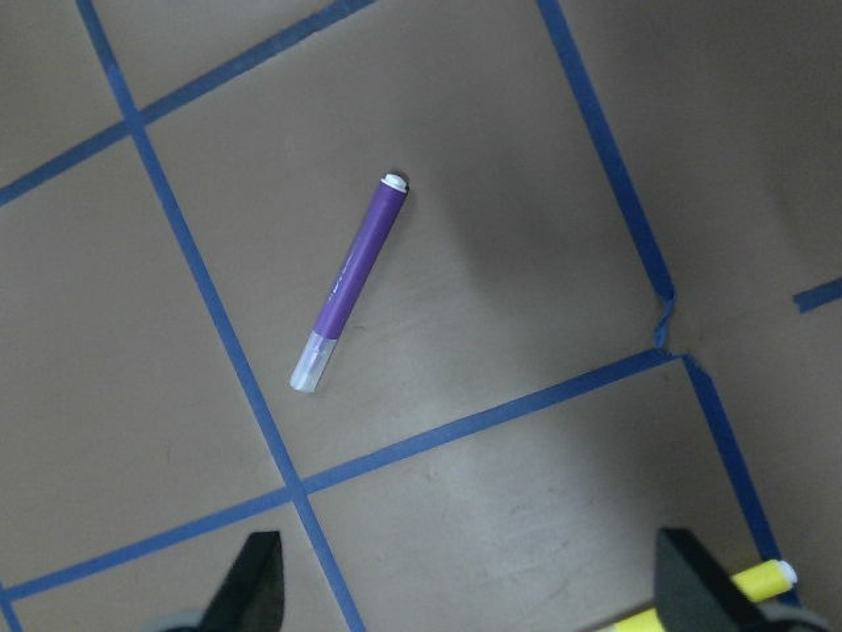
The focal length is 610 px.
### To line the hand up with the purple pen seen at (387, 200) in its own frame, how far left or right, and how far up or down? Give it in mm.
Left 33 mm, up 103 mm

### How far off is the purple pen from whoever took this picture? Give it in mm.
332 mm

